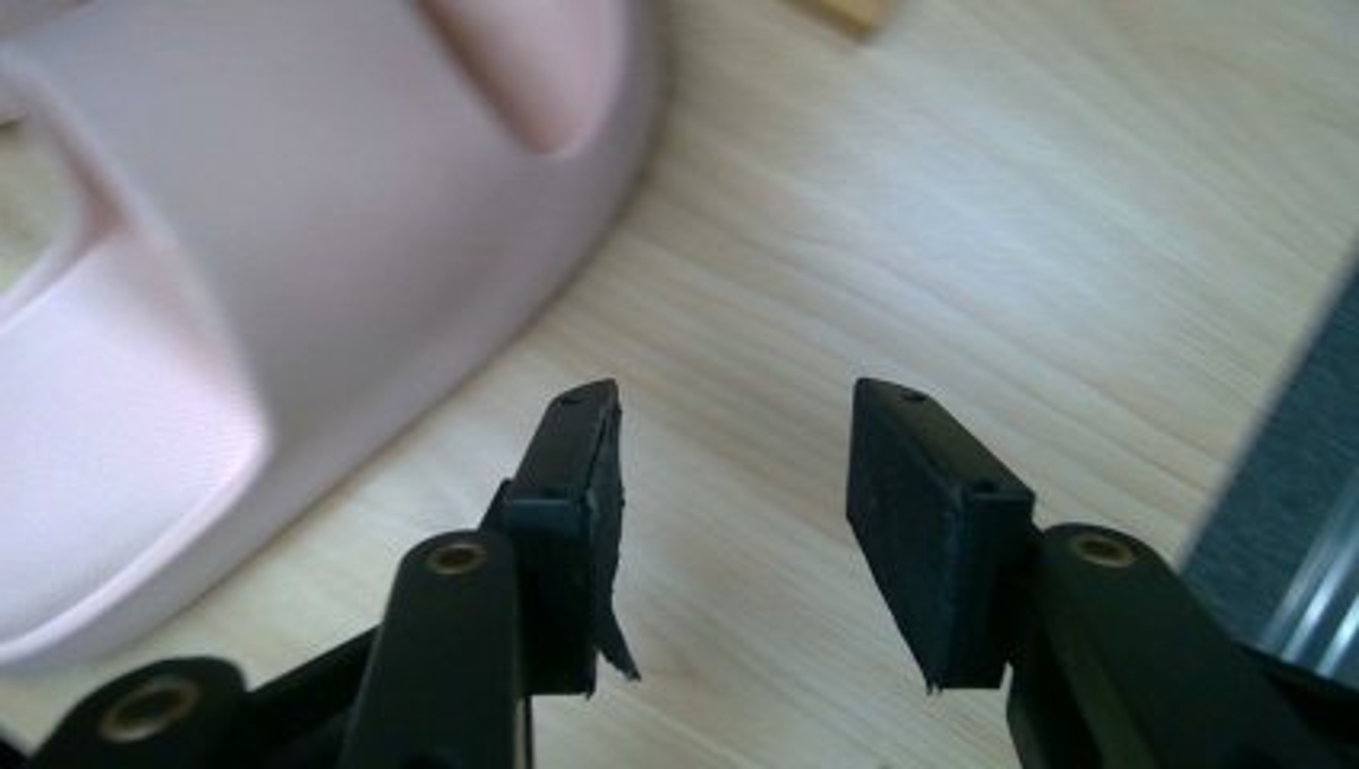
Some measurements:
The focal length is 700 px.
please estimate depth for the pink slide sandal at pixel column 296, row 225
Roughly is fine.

Around 5 in.

